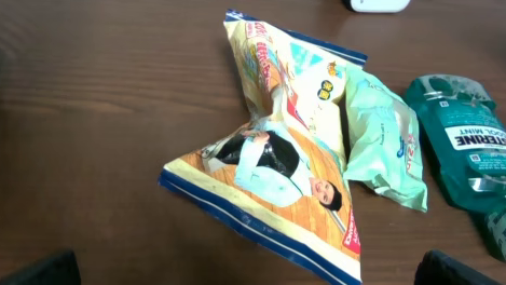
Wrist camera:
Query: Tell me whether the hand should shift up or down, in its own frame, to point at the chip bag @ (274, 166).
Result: down
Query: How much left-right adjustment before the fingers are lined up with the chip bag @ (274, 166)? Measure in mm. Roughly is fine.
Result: right 17 millimeters
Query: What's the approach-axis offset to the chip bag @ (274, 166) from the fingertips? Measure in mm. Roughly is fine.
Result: approximately 98 millimeters
